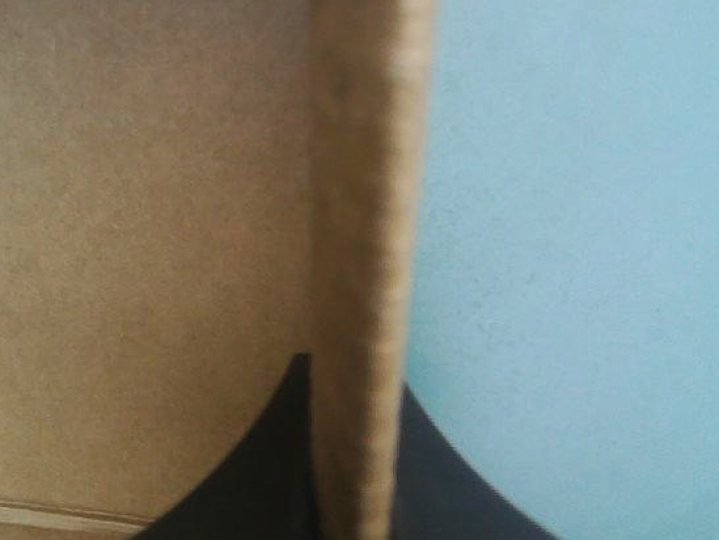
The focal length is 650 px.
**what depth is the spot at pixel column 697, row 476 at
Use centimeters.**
The spot at pixel column 697, row 476 sits about 34.0 centimeters away.

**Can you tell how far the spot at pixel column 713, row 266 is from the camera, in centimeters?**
Somewhere near 34.8 centimeters.

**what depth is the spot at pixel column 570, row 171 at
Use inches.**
I'd say 13.9 inches.

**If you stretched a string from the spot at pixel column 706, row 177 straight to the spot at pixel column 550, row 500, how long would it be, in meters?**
It comes to 0.187 meters.

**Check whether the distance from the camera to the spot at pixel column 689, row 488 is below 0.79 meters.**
Yep

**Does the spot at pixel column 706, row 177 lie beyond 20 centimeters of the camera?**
Yep

